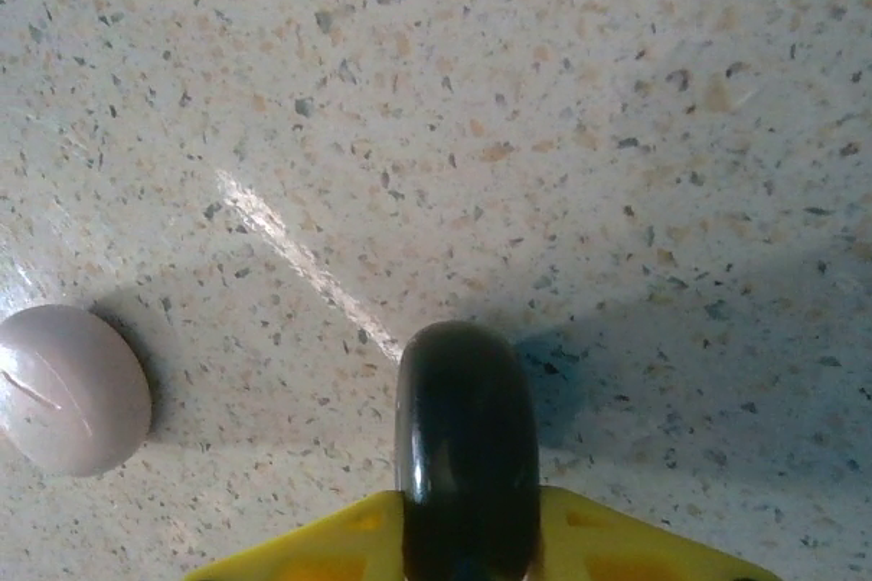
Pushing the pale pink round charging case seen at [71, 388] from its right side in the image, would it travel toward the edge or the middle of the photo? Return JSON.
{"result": "the edge"}
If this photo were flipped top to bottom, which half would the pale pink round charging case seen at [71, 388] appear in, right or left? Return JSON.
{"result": "left"}
